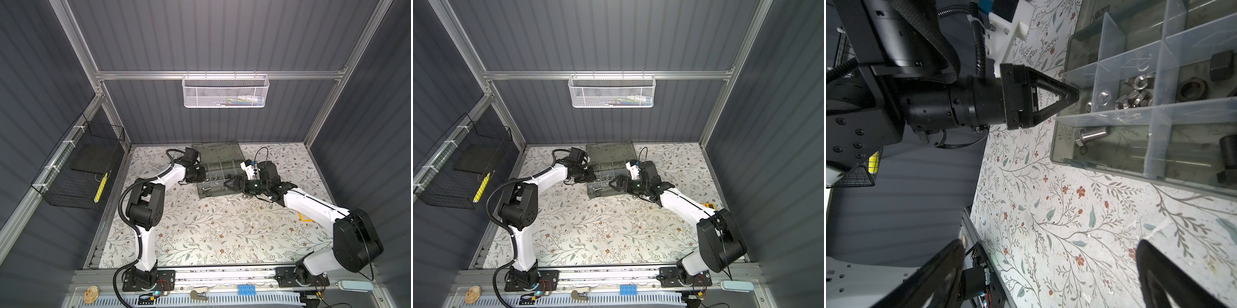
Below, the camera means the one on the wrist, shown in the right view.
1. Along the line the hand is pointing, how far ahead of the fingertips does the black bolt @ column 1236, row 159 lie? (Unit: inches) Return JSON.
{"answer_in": 2.4}
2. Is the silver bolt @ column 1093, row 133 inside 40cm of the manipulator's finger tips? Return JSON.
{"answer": true}
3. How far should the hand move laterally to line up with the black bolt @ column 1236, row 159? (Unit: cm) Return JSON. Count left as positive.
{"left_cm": -15.7}
